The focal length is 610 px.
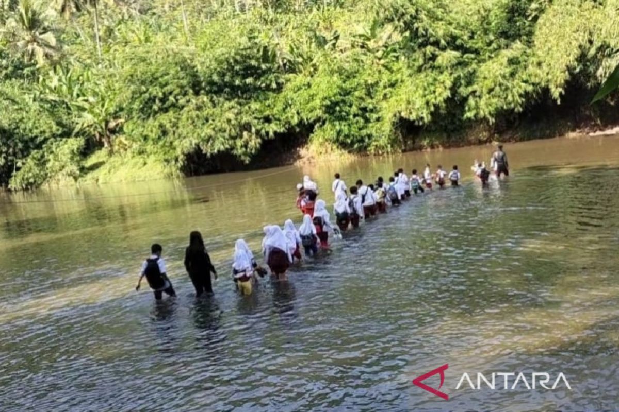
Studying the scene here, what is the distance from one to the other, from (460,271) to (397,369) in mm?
4139

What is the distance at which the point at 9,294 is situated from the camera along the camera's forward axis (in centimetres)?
1372

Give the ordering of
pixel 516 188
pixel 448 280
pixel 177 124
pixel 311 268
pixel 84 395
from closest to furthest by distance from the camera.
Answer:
pixel 84 395
pixel 448 280
pixel 311 268
pixel 516 188
pixel 177 124

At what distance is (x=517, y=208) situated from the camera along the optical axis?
16.3 metres

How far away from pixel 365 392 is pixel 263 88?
38142mm

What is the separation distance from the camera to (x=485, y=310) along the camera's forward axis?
29.3 ft

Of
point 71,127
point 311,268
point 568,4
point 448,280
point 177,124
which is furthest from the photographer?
point 71,127

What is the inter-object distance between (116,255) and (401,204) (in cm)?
895

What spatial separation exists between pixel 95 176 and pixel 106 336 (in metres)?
39.4

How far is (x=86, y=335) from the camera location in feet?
33.4

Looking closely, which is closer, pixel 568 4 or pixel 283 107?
pixel 568 4

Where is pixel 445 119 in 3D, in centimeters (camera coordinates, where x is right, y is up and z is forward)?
(909, 579, 4050)

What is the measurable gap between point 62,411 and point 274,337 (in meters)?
2.99

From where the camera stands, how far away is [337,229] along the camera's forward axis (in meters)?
15.3

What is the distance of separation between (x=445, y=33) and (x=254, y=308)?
32.7 metres

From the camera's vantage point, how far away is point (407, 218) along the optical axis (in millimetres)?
17172

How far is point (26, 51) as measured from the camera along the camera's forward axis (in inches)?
2197

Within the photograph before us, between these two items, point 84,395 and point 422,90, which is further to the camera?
point 422,90

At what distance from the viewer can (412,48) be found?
39719mm

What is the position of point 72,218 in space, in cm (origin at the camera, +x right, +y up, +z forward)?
(-1042, -56, 2678)

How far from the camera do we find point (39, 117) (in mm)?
49344

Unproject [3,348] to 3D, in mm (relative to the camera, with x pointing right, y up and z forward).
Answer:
(-5003, -2343, 9953)

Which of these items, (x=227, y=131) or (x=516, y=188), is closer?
(x=516, y=188)
